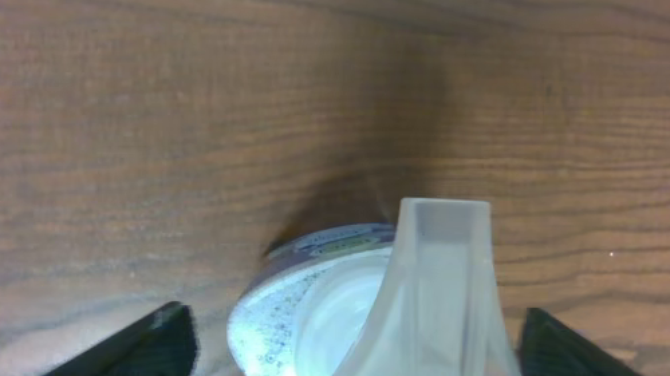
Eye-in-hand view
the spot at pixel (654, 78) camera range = 24.1 centimeters.
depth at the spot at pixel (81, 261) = 21.6 centimeters.
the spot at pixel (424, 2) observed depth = 23.1 centimeters.
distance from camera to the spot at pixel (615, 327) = 23.7 centimeters.
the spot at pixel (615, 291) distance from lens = 23.7 centimeters.
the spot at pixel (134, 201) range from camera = 21.9 centimeters.
